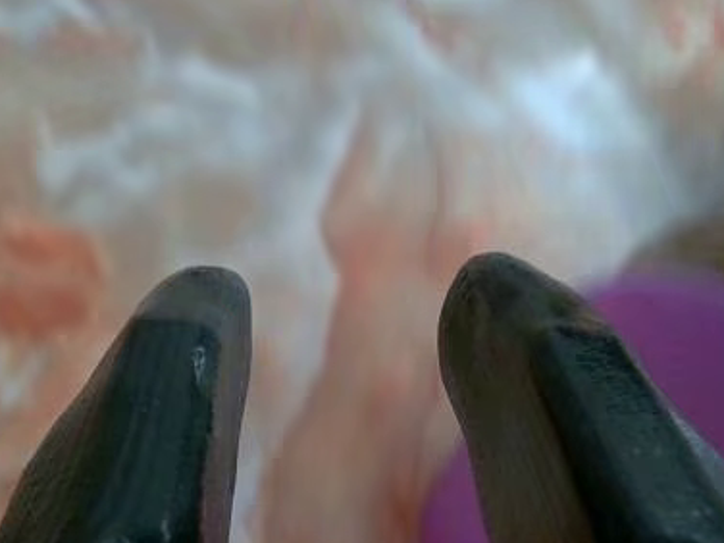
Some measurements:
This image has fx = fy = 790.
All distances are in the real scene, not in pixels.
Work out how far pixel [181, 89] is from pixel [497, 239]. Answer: ~113 millimeters
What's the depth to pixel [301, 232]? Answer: ~235 millimeters
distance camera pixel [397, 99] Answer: ~270 millimeters
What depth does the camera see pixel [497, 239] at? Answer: ~248 millimeters
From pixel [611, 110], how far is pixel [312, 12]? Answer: ~114 millimeters
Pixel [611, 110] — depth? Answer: ~288 millimeters
